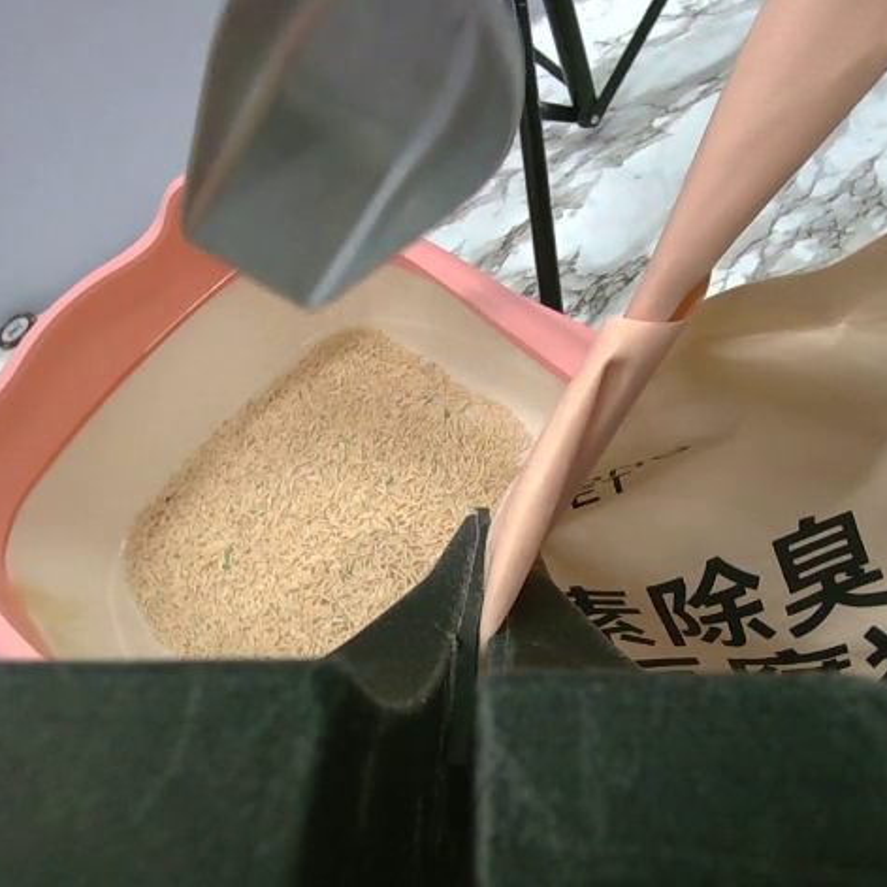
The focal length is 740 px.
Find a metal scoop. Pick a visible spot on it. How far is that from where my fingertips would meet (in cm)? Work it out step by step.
Where the fingertips would meet: pixel (498, 537), depth ≈ 14.9 cm
Metal scoop: pixel (360, 104), depth ≈ 21.6 cm
Ahead = object depth − fingertip depth = 21.6 − 14.9 = 6.7 cm
Right of the fingertips ≈ -4.4 cm
Down from the fingertips ≈ -11.9 cm
Total distance = √(ahead² + right² + down²) = √(6.7² + (-4.4)² + (-11.9)²) = 14.3 cm
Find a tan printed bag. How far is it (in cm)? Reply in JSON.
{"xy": [808, 473], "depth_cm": 14.9}
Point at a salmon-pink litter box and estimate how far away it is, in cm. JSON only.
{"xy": [42, 471], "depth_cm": 41.9}
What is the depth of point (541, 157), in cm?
40.2
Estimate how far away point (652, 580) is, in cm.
15.5
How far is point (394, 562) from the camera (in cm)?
39.7
